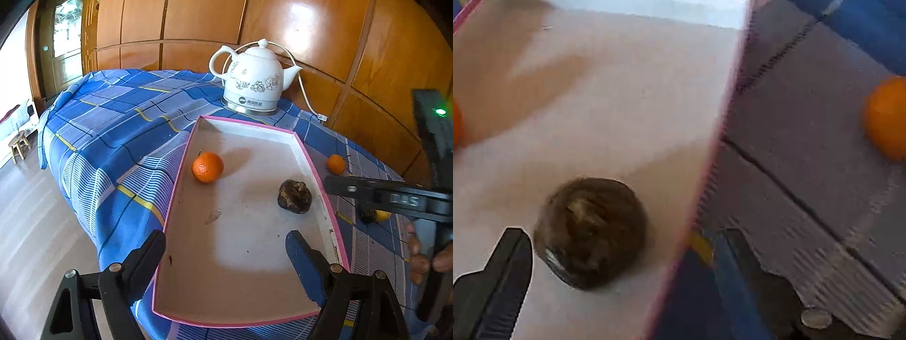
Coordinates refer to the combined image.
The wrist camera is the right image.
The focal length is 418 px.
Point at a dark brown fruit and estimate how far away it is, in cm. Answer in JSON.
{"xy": [593, 233], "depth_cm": 16.3}
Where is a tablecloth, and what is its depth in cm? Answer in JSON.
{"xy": [867, 4], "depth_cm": 24.0}
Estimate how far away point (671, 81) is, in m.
0.23
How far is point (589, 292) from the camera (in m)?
0.17
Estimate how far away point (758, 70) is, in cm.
22.8
